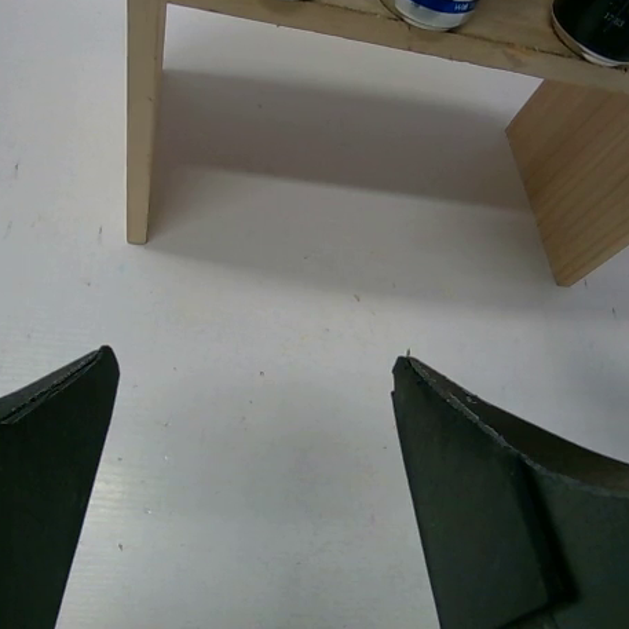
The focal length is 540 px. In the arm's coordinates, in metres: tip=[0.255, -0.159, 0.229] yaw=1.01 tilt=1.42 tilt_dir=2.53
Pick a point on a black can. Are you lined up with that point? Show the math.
Black can: at (602, 15)
Spot straight below the gripper: (170, 503)
Error right in the picture ≈ 0.163 m
Error up in the picture ≈ 0.195 m
Picture right, in the arm's axes = (cos(yaw), sin(yaw)) = (cos(1.01), sin(1.01)) = (0.532, 0.847)
Picture up, in the arm's axes = (-sin(yaw), cos(yaw)) = (-0.847, 0.532)
Move = error right × picture right + error up × picture up = 0.163 × (0.532, 0.847) + 0.195 × (-0.847, 0.532) = (-0.078, 0.242) m
Target = tip + move = (0.255, -0.159) + (-0.078, 0.242) = (0.177, 0.083) m
Distance to move = √((-0.078)² + 0.242²) = 0.254 m
Lined up (within 0.02 m)? 0.254 ≥ 0.02, so no
